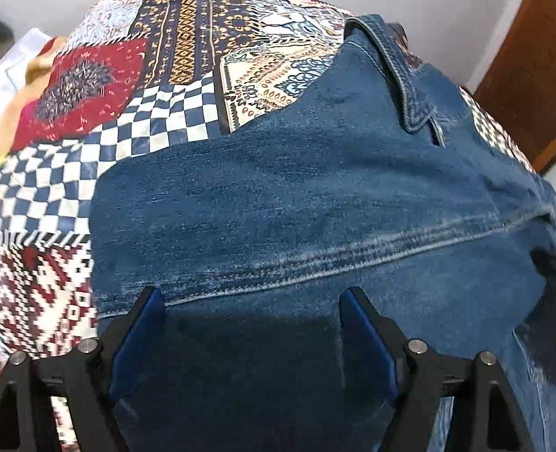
the blue denim jacket at x=296, y=209 → the patchwork bedspread at x=146, y=121 length ... 0.146 metres
depth at the patchwork bedspread at x=146, y=121 ... 0.183 metres
camera-to-blue denim jacket at x=296, y=209 distance ... 0.123 metres
Distance (the spot at pixel x=78, y=353, the spot at pixel x=127, y=220) ... 0.078 metres
farther from lens, the spot at pixel x=318, y=30 or the spot at pixel x=127, y=220 ... the spot at pixel x=318, y=30
distance from camera to the spot at pixel x=78, y=353 ... 0.058 metres
